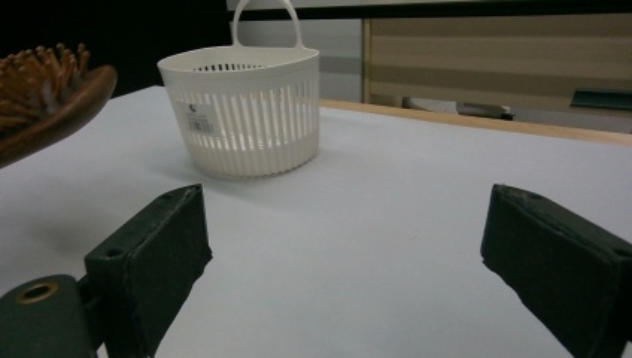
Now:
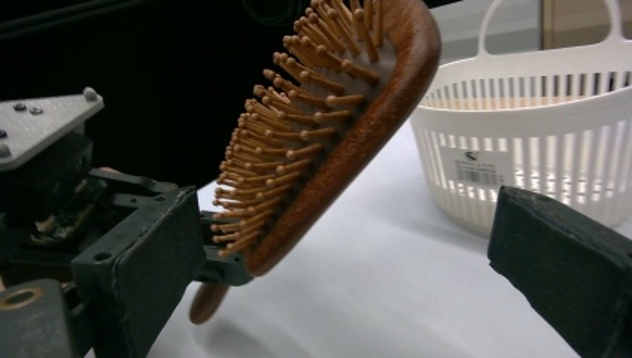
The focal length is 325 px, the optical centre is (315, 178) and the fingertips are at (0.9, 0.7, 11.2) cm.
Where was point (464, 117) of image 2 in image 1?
[184, 75]
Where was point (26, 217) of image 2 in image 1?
out of view
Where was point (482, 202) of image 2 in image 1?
[207, 148]
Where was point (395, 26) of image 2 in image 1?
out of view
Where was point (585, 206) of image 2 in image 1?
[261, 153]
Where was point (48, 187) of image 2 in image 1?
out of view
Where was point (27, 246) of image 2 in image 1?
out of view
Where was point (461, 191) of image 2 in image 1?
[195, 140]
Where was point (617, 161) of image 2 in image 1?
[281, 124]
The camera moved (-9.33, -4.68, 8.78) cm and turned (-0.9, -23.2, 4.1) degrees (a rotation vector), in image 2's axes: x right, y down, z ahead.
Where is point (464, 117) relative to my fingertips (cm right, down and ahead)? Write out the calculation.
Match in image 1: (184, 75)
Lens distortion: small
Without the rotation = (184, 75) rotated by (0.9, 23.2, -4.1) degrees = (315, 82)
Shift in x = 315 - 464 = -149 px
Pixels from centre = 315 - 315 = 0 px
Depth = (focal length × move right - pixels from centre × move ahead) / shift = (325 × (-9.33) - 0 × 8.78) / (-149) = (-3032.25 - 0) / (-149) = -3032.25 / (-149) = 20.4 cm
Right of the camera = (x - centre x) × depth / focal length = (464 - 315) × 20.4 / 325 = 9.4 cm
Down from the camera = (y - centre y) × depth / focal length = (117 - 178) × 20.4 / 325 = -3.8 cm
Offset = (right, down, depth) - fingertips = (9.4, -3.8, 20.4) - (0.9, 0.7, 11.2) = (8.5, -4.5, 9.2) cm
Between the fingers? no
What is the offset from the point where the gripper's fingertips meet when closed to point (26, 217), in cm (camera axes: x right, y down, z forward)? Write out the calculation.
Match in image 1: out of view, so can't triangulate
Depth ≈ 15.6 cm
Right of the camera = (x - centre x) × depth / focal length = (26 - 315) × 15.6 / 325 = -13.9 cm
Down from the camera = (y - centre y) × depth / focal length = (217 - 178) × 15.6 / 325 = 1.9 cm
Offset = (right, down, depth) - fingertips = (-13.9, 1.9, 15.6) - (0.9, 0.7, 11.2) = (-14.8, 1.2, 4.4) cm
Between the fingers? no
